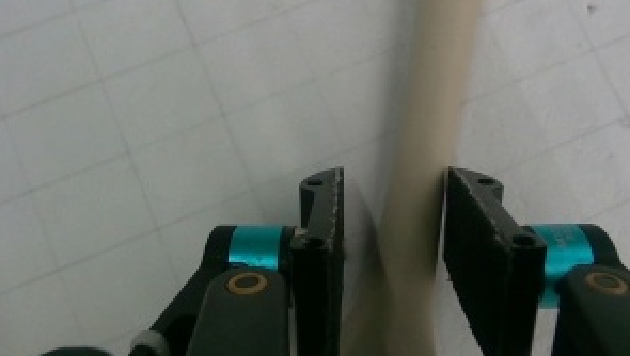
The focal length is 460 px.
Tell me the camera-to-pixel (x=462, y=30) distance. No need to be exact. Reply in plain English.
That's 4 inches.

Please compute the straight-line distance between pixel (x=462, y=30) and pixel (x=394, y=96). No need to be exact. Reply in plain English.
Estimated: 1 inch.

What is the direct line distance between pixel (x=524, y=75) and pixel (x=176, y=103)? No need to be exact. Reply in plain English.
Somewhere around 3 inches.

